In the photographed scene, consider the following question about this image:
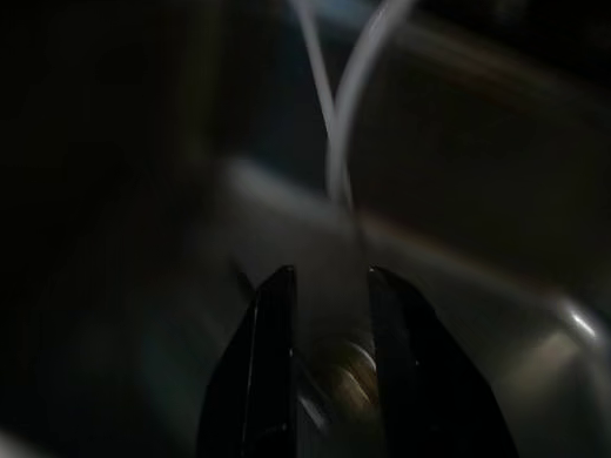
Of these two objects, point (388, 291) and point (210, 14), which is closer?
point (388, 291)

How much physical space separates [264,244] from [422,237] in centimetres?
16.0

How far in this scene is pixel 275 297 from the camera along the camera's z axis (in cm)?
9.5

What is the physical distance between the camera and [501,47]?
37.7cm

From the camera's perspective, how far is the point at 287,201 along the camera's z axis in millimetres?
491

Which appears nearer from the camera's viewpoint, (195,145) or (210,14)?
(210,14)

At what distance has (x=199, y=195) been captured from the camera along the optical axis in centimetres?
46.5

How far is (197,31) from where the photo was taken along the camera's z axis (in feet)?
1.21

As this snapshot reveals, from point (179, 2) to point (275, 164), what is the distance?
179 millimetres

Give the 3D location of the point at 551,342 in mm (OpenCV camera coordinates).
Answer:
(235, 108, 465)

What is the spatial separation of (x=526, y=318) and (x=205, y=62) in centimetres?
38.6

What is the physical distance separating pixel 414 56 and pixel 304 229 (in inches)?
7.68

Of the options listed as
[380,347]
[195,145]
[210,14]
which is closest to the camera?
[380,347]

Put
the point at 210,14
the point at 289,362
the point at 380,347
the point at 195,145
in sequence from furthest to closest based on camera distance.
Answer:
1. the point at 195,145
2. the point at 210,14
3. the point at 380,347
4. the point at 289,362

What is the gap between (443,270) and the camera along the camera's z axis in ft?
1.59

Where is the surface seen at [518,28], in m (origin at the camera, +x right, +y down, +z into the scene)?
(0.175, -0.164, 0.387)

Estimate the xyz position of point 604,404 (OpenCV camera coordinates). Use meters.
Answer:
(0.260, 0.153, 0.426)

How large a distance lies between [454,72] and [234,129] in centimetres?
20.2

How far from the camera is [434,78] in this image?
38.7 centimetres

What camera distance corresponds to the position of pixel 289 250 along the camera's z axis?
0.47 meters

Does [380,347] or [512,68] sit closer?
[380,347]

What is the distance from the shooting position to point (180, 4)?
13.80 inches

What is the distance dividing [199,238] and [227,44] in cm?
17.8
